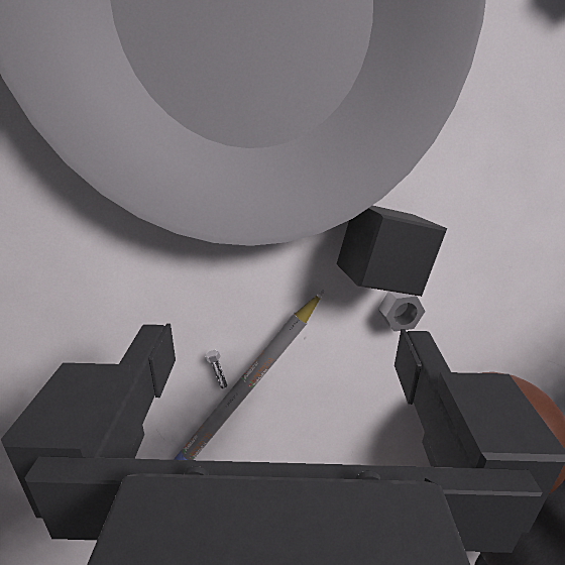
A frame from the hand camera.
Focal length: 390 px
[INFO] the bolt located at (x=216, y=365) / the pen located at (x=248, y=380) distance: 0.7 in
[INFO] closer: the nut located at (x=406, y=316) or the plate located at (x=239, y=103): The plate
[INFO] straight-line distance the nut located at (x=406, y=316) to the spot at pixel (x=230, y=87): 5.6 in
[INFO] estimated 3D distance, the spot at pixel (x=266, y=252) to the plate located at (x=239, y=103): 2.6 in
